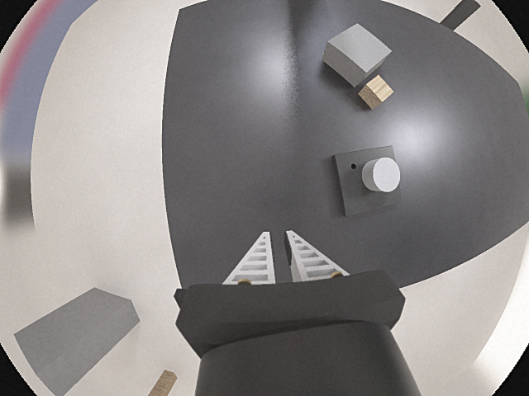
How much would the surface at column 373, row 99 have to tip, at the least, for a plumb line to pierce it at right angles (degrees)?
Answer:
89°.
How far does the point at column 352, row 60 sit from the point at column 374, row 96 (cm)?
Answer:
5.0 centimeters.
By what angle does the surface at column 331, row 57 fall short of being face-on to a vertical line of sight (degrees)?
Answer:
90°.
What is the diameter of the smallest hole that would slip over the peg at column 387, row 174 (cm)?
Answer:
3.5 centimeters.
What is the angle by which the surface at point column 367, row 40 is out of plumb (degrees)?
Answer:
90°.
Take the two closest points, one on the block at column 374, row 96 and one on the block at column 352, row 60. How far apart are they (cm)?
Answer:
0.9 centimeters.
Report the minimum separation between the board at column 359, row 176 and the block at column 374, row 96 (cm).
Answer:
5.2 centimeters.
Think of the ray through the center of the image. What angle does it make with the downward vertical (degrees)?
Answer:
6°.
